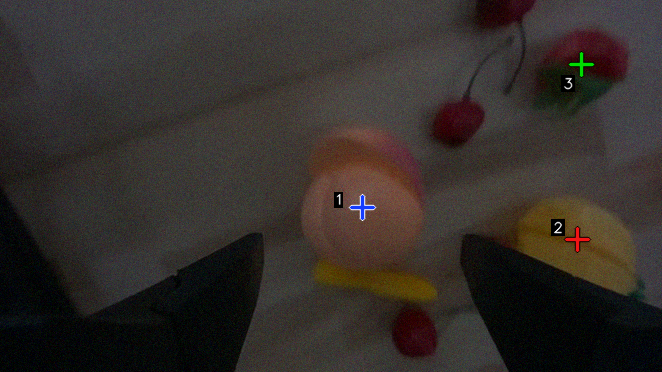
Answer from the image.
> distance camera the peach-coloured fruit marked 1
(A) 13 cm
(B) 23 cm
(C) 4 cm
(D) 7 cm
A
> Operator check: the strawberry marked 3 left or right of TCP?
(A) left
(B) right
B
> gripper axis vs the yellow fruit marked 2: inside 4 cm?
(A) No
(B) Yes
A
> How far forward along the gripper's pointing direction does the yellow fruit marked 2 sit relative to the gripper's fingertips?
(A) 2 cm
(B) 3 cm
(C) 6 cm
B
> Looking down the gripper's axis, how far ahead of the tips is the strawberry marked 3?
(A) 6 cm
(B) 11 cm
A
